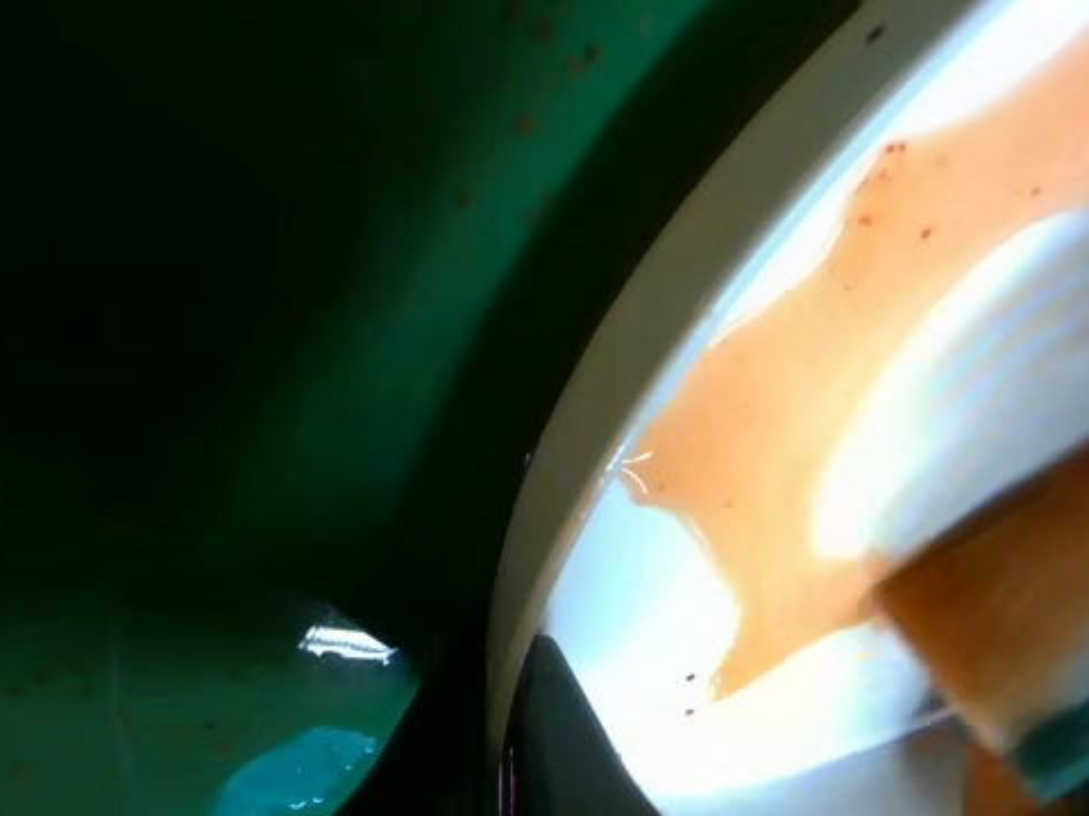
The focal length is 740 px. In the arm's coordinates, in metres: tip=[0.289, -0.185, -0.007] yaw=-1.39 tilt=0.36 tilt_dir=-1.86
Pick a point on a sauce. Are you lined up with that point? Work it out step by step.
Sauce: at (1047, 155)
Spot straight below the gripper: (487, 663)
Error right in the image ≈ 0.065 m
Error up in the image ≈ 0.060 m
Image right, in the arm's axes = (cos(yaw), sin(yaw)) = (cos(-1.39), sin(-1.39)) = (0.180, -0.984)
Image up, in the arm's axes = (-sin(yaw), cos(yaw)) = (0.984, 0.180)
Move = error right × image right + error up × image up = 0.065 × (0.180, -0.984) + 0.060 × (0.984, 0.180) = (0.071, -0.053) m
Goal = tip + move = (0.289, -0.185) + (0.071, -0.053) = (0.360, -0.238) m
Length of the move = √(0.071² + (-0.053)²) = 0.089 m
Lined up (within 0.02 m)? 0.089 ≥ 0.02, so no
